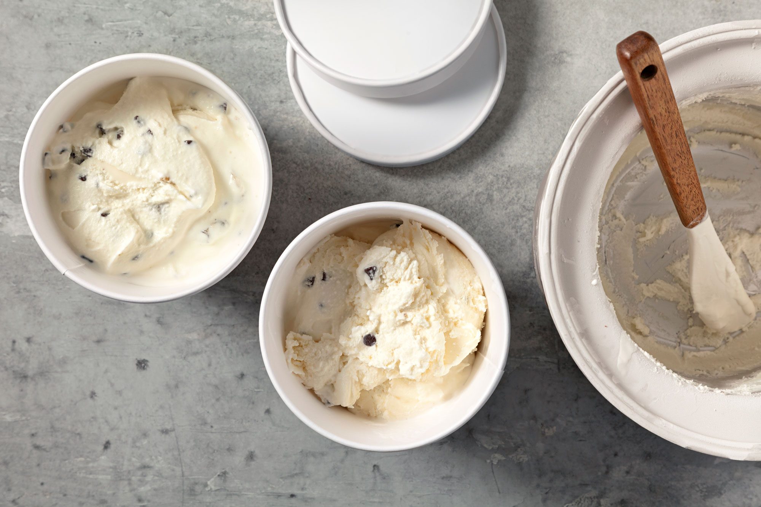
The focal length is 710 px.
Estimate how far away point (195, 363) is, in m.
0.345
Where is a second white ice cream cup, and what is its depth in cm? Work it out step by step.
Location: (363, 425)
Endpoints: (265, 291), (496, 384)
Apparent size = √((496 − 265)² + (384 − 291)²) = 249 px
Physical size ≈ 10.2 cm
Distance from the camera = focal length × physical size / apparent size = 710 × 10.2 / 249 = 29.1 cm
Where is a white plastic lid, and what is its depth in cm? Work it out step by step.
Location: (410, 113)
Endpoints: (312, 124), (500, 89)
Apparent size = √((500 − 312)² + (124 − 89)²) = 191 px
Physical size ≈ 8.7 cm
Distance from the camera = focal length × physical size / apparent size = 710 × 8.7 / 191 = 32.3 cm
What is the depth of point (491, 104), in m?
0.321
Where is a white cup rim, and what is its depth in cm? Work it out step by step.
Location: (263, 183)
Endpoints: (37, 242), (258, 126)
Apparent size = √((258 − 37)² + (242 − 126)²) = 250 px
Physical size ≈ 10.4 cm
Distance from the camera = focal length × physical size / apparent size = 710 × 10.4 / 250 = 29.5 cm
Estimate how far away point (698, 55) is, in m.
0.263
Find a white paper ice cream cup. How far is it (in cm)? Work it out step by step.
Location: (37, 174)
Endpoints: (117, 58), (126, 300)
Apparent size = √((126 − 117)² + (300 − 58)²) = 242 px
Physical size ≈ 10.2 cm
Distance from the camera = focal length × physical size / apparent size = 710 × 10.2 / 242 = 29.9 cm
